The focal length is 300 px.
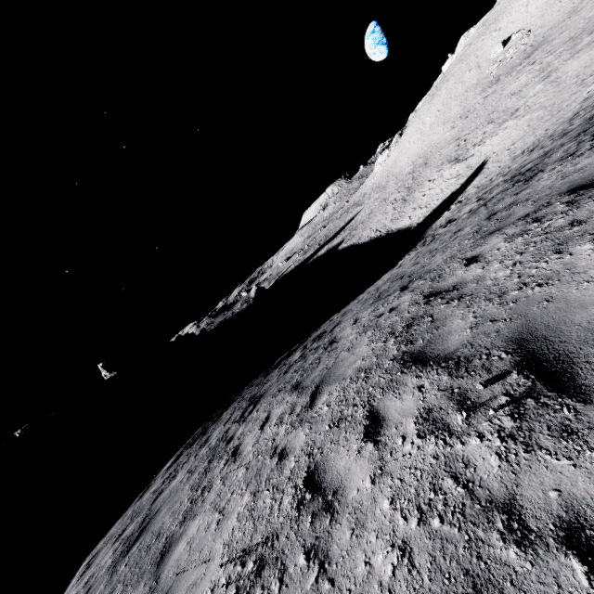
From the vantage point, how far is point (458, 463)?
97.2 inches

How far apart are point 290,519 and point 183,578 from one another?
2.25 metres

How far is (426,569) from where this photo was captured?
6.69 feet

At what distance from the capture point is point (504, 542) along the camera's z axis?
183cm

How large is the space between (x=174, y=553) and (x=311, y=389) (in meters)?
3.72

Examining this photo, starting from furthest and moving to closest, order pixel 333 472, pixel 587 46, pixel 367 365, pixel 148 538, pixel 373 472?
pixel 587 46
pixel 148 538
pixel 367 365
pixel 333 472
pixel 373 472

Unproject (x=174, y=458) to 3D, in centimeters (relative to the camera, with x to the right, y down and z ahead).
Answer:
(-503, 662, 1215)

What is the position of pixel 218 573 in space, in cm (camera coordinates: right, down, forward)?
(-98, 344, 370)

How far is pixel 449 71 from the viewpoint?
66.1m

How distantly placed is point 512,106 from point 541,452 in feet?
138

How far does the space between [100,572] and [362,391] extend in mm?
7988

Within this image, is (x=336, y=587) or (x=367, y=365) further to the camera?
(x=367, y=365)

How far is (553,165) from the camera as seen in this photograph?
7.92m

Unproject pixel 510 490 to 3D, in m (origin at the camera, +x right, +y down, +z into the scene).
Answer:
(1.46, 1.32, 2.02)

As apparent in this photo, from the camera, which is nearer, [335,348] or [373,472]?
[373,472]

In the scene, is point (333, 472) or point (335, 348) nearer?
point (333, 472)

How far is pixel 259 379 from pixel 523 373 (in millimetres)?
13011

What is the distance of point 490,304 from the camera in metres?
4.05

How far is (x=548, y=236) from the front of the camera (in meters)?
4.38

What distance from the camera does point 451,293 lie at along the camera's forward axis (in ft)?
17.5

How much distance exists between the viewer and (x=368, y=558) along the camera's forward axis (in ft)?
7.92

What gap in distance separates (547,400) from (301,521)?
2765mm

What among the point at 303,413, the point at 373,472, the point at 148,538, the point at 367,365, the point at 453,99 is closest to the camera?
the point at 373,472
